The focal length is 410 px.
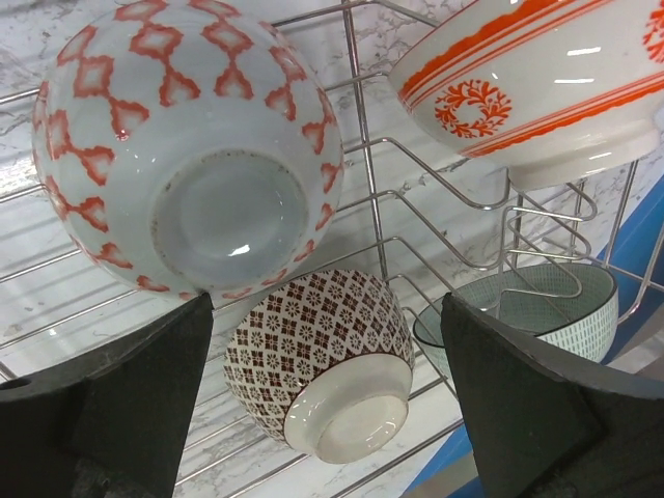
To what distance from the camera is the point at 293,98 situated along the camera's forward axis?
11.6 cm

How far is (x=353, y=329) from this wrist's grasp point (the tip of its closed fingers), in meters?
0.055

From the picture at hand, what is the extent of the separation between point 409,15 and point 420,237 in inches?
5.43

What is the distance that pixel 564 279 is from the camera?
239 mm

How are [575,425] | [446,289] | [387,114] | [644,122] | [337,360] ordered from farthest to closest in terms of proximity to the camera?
[446,289] → [387,114] → [337,360] → [644,122] → [575,425]

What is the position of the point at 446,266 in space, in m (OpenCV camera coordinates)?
(0.089, 0.012, 0.311)

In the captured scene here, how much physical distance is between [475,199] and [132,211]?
0.238 meters

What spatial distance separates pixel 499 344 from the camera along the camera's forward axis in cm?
9.9

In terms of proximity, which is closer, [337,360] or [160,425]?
[160,425]

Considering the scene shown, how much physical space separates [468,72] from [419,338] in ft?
0.500

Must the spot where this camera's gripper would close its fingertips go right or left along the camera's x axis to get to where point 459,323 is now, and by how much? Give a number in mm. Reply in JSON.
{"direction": "right", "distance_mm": 43}

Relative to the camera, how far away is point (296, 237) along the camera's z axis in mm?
139

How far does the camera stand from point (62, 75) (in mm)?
114

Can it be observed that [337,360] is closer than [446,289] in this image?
Yes

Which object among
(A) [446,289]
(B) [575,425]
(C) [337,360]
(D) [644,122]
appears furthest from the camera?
(A) [446,289]

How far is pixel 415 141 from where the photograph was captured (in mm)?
242

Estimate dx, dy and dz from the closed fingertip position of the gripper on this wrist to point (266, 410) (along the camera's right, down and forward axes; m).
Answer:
(-0.030, 0.058, 0.051)

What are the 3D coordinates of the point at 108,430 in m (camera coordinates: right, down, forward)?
(-0.044, 0.036, 0.080)

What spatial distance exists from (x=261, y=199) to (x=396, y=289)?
0.627 ft

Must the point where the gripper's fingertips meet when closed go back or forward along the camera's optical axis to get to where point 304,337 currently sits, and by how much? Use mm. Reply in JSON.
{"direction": "forward", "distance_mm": 47}

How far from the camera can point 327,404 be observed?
0.626 feet

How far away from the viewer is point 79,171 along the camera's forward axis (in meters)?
0.112

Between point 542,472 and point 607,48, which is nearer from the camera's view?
point 542,472

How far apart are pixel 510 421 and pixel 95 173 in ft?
0.407

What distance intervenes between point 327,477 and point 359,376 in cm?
25.7

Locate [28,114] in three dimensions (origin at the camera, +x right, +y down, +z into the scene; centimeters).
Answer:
(-11.9, -5.3, 15.8)

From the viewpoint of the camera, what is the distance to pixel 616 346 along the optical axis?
1.688 feet
